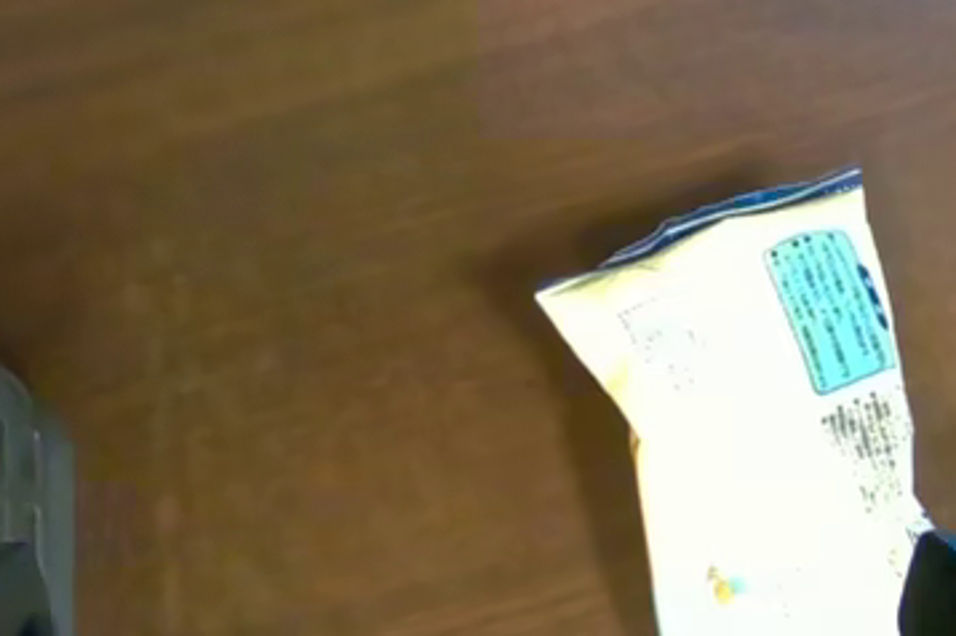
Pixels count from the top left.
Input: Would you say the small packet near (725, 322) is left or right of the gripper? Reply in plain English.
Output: That's right.
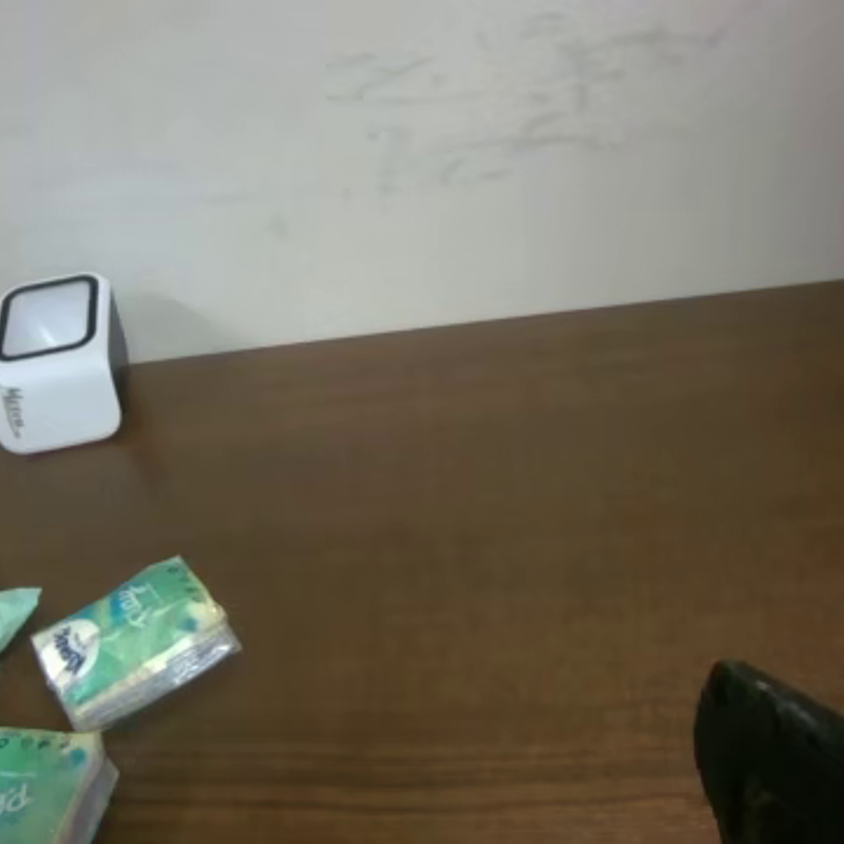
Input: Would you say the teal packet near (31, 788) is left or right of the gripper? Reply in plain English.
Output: That's left.
